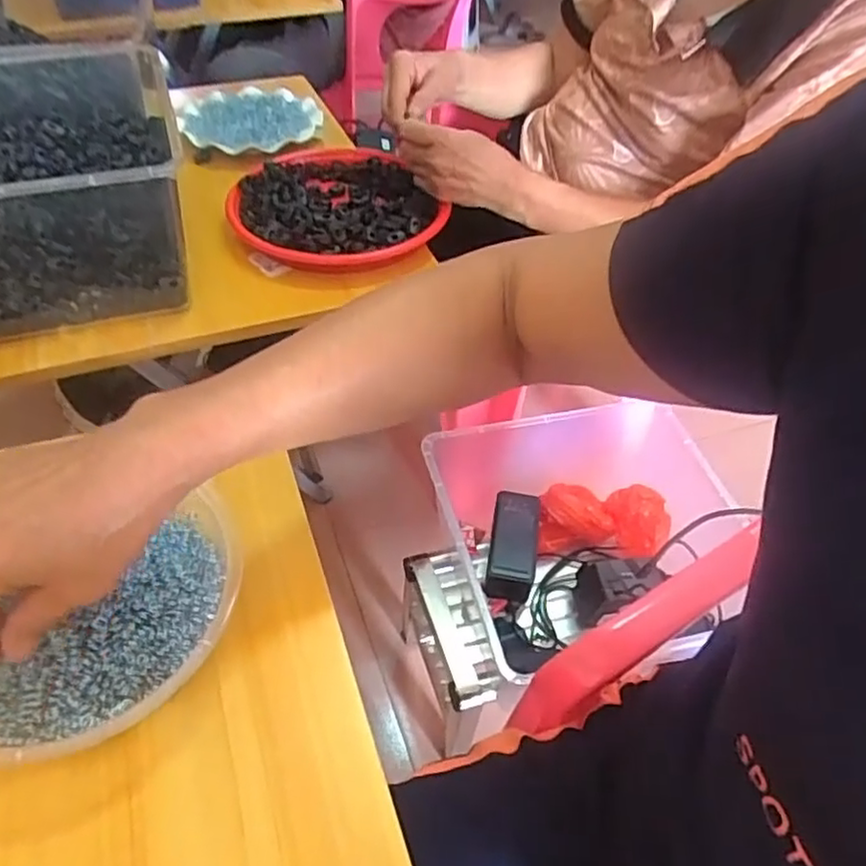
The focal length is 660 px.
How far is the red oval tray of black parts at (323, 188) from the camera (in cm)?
74.5
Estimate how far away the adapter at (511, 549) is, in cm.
77.1
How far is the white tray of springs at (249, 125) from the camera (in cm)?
90.1
